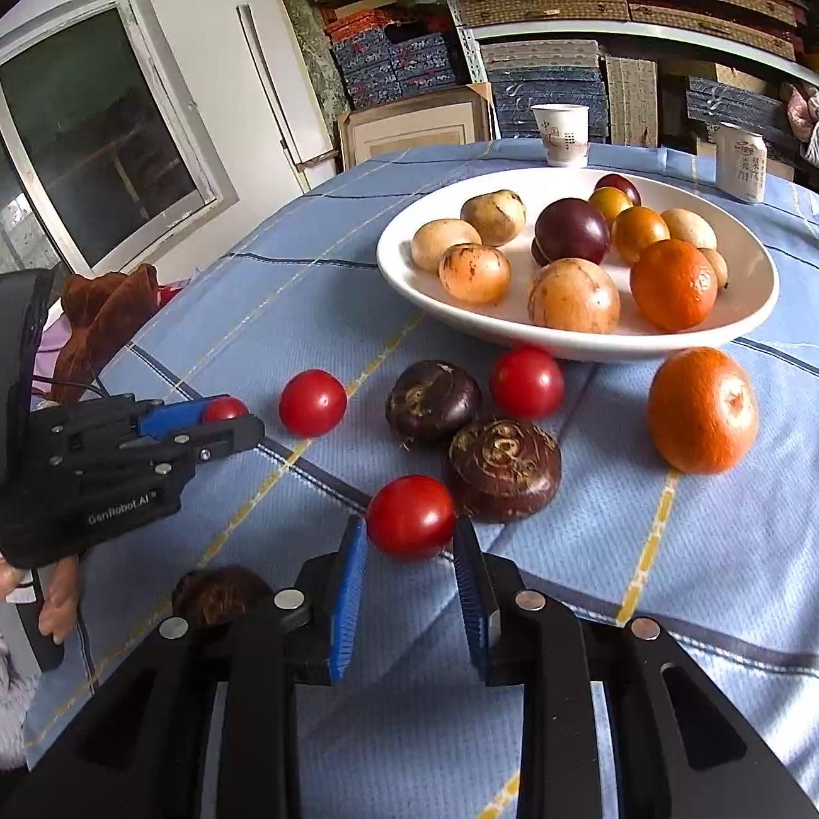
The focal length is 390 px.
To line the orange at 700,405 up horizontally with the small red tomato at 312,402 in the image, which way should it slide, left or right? left
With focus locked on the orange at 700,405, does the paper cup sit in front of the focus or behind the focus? behind the focus
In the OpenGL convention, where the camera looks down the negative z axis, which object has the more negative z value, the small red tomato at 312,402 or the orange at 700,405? the small red tomato
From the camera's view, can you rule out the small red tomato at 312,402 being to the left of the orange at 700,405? no
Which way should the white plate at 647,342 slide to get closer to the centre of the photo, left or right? left
